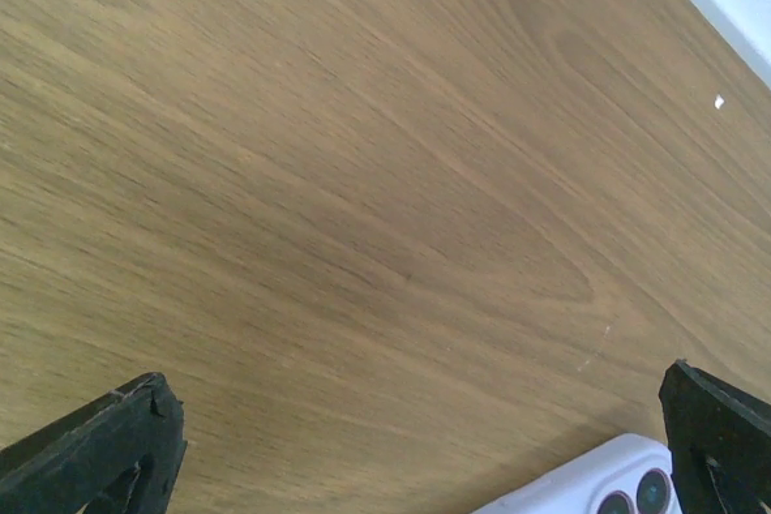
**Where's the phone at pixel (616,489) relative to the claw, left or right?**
Right.

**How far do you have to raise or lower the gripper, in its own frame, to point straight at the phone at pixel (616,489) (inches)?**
Down by 2.7 in.

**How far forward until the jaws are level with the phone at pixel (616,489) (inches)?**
1.2 in.

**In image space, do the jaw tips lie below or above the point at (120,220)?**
Below.

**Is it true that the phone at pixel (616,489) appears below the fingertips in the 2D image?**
Yes.

